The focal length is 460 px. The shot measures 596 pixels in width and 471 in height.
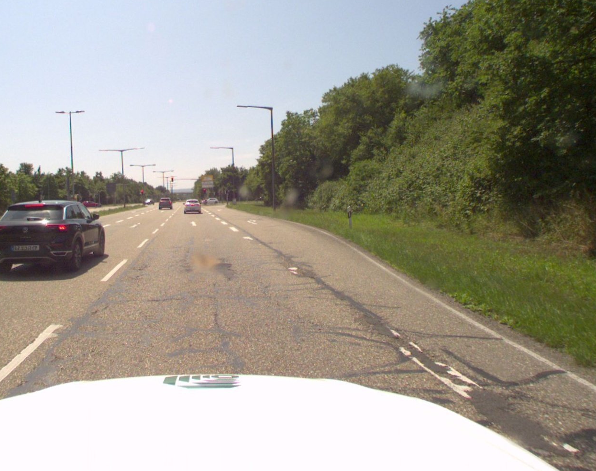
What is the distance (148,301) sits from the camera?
6613mm

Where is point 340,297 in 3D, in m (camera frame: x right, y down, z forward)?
(0.53, 0.88, 7.29)

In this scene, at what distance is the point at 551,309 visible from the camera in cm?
635

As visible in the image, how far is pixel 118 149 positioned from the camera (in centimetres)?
6408

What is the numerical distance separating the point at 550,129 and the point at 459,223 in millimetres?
6687

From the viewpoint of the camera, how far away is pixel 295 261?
1088 centimetres

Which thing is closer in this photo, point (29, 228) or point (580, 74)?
point (29, 228)

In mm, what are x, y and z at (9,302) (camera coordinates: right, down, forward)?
(-4209, 1000, 6103)

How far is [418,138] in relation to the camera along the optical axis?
34.0m

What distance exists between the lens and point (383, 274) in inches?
366

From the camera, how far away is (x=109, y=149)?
2510 inches

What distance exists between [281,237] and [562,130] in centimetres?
842

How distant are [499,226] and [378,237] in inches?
183

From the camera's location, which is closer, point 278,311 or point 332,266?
point 278,311

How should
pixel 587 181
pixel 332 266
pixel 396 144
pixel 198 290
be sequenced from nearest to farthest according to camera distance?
pixel 198 290 < pixel 332 266 < pixel 587 181 < pixel 396 144

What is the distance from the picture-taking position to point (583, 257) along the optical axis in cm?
1180

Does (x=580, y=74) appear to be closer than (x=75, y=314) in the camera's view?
No

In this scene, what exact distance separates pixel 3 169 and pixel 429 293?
2326 inches

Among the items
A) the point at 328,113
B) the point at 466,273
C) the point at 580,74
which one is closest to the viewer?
the point at 466,273

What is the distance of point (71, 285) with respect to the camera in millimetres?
7555

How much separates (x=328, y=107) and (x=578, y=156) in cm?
3685

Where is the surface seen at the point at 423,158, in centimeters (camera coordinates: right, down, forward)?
(615, -402, 2602)

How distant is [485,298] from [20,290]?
23.3ft
